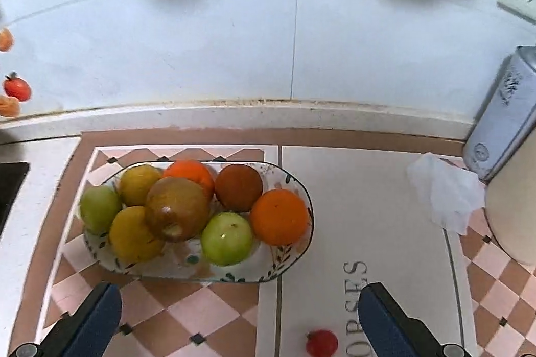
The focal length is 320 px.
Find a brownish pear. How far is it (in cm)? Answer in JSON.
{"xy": [177, 205], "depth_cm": 28.9}
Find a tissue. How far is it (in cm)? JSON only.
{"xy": [449, 191], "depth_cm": 37.0}
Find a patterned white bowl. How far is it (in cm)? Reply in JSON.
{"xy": [182, 260], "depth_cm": 34.5}
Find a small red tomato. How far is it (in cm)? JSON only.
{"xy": [321, 343], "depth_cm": 27.6}
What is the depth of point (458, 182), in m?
0.38
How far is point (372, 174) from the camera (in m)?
0.41
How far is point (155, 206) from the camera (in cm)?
29.1
